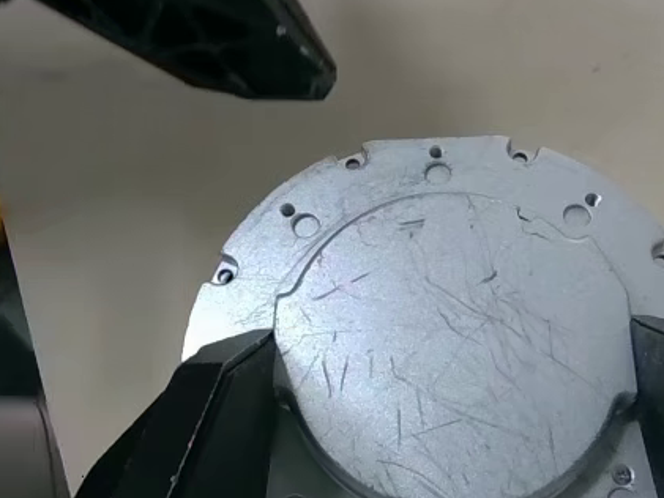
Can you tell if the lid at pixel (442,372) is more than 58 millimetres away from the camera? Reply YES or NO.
YES
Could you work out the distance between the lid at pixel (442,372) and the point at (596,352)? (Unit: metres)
0.024 metres
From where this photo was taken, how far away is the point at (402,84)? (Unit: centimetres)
17.1 centimetres
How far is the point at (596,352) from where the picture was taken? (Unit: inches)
3.7 inches
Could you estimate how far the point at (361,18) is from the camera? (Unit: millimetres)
184 millimetres
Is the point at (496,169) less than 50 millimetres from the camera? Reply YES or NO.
NO
